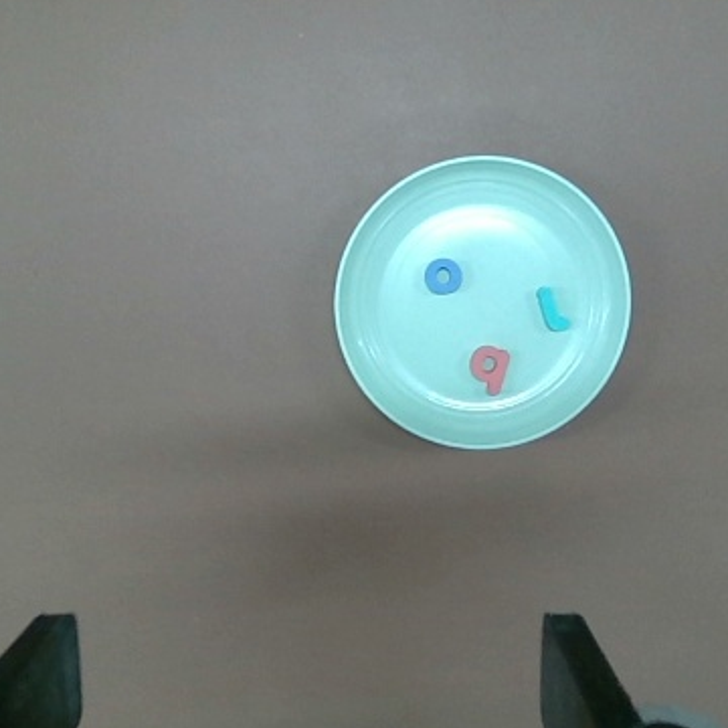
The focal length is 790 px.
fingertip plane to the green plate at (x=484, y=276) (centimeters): 38.9
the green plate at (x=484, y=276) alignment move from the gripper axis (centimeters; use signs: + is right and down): 9.4, -6.9
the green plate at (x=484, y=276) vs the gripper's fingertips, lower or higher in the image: higher
